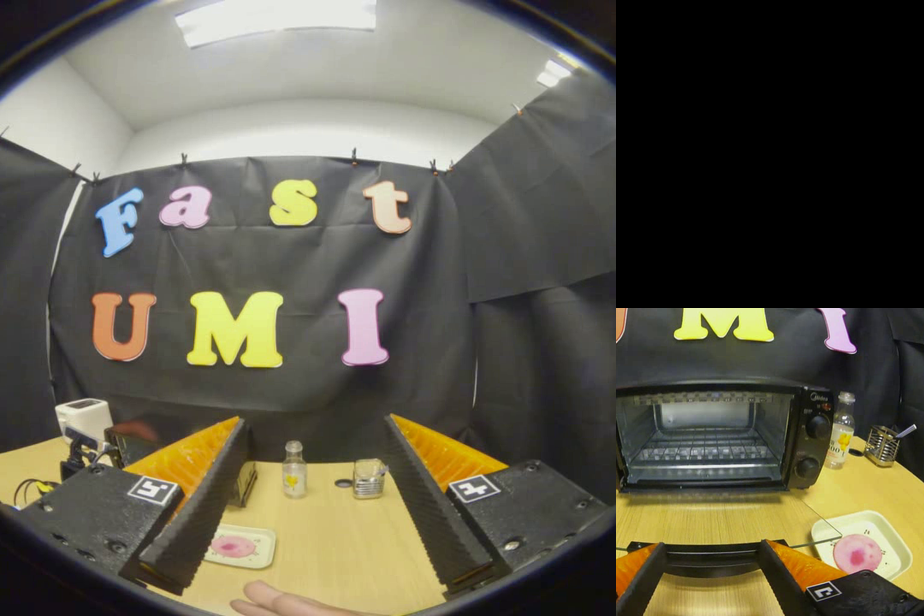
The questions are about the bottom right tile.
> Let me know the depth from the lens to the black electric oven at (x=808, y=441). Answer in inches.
11.3 inches
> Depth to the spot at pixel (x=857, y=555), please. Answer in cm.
23.0 centimetres
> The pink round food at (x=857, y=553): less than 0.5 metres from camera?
Yes
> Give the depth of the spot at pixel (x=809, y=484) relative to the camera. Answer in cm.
33.0 centimetres
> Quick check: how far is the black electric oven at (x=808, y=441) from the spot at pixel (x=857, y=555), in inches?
8.0 inches
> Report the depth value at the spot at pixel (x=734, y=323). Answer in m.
0.511 metres
